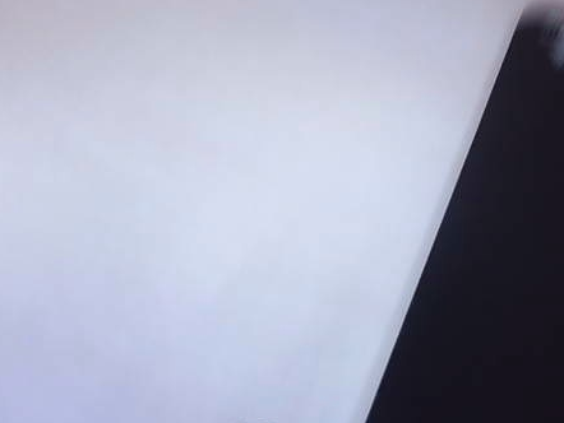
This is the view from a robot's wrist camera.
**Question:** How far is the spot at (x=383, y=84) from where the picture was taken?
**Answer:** Depth: 0.239 meters.

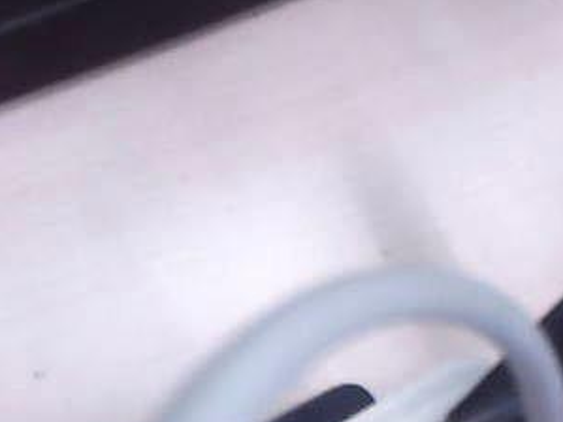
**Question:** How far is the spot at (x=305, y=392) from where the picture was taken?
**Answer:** Depth: 0.211 meters.

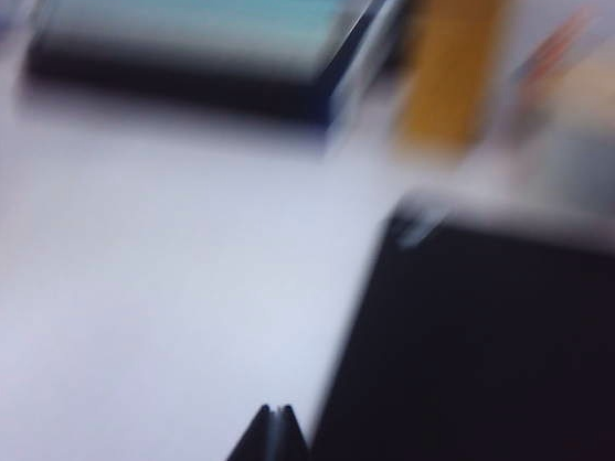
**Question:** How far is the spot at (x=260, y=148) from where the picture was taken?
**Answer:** Depth: 0.394 meters.

